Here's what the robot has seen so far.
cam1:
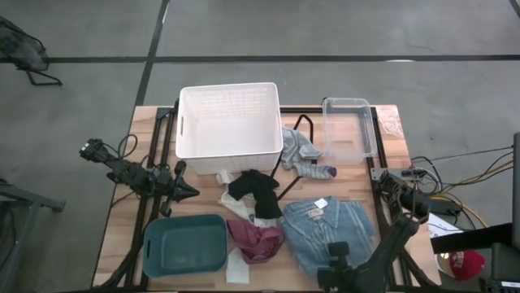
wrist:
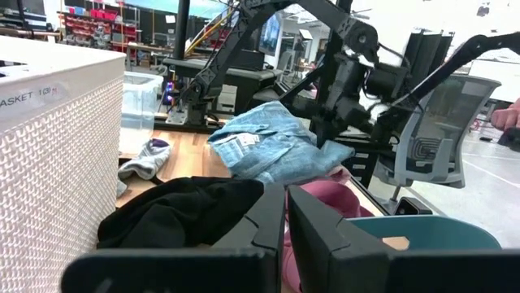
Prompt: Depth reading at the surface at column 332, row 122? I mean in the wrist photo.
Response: approximately 570 mm

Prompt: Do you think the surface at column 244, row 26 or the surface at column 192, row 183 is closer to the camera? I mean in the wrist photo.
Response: the surface at column 192, row 183

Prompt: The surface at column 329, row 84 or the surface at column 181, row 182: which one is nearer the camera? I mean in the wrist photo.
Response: the surface at column 181, row 182

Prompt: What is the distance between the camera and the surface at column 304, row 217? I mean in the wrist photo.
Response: approximately 79 mm

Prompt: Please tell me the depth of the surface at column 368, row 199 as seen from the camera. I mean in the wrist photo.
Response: approximately 651 mm

